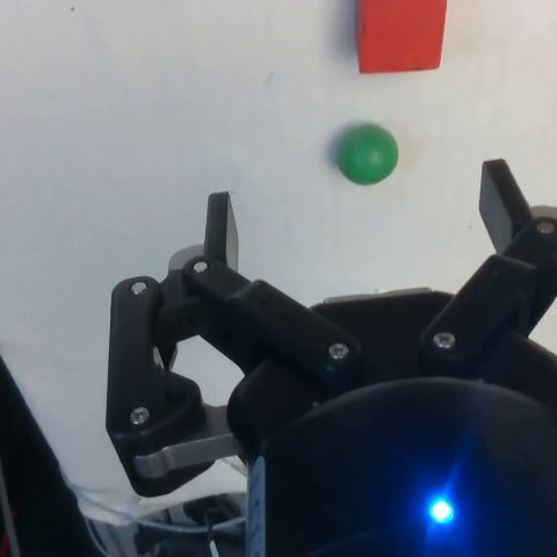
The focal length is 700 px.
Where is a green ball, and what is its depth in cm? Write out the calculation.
Position in the image: (367, 154)
Edge pixels: (343, 174), (387, 130)
Apparent span = sqrt((387 - 343)^2 + (174 - 130)^2) = 62 px
Physical span ≈ 4.4 cm
Depth = focal length * physical span / apparent span = 700 * 4.4 / 62 = 49.7 cm
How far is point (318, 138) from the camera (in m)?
0.533
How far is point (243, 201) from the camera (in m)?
0.573
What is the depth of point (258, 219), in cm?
58.5
